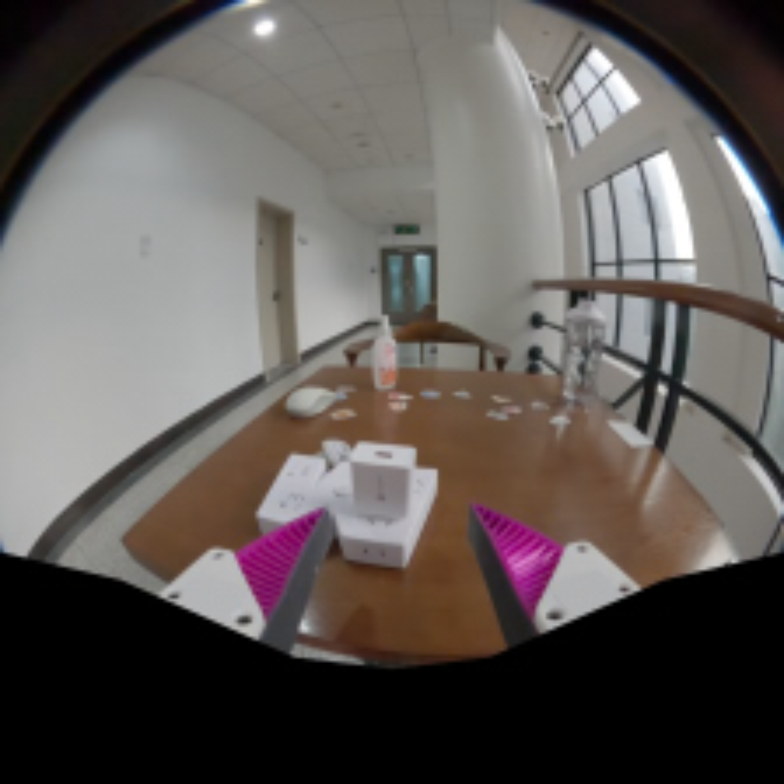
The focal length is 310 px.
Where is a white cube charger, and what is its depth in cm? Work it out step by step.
Location: (383, 470)
Opposite edges: (355, 479), (411, 479)
Apparent size = 411 − 355 = 56 px
Real size ≈ 4.0 cm
Depth = focal length × real size ÷ apparent size = 310 × 4.0 ÷ 56 = 22.1 cm
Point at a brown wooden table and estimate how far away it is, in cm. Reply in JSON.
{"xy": [421, 603], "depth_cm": 17.4}
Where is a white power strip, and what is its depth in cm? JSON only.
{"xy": [355, 523], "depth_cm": 22.0}
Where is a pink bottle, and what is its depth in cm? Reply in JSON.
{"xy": [386, 362], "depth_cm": 59.4}
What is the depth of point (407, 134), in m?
2.99
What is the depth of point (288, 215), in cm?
336.3
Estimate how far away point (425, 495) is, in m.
0.25
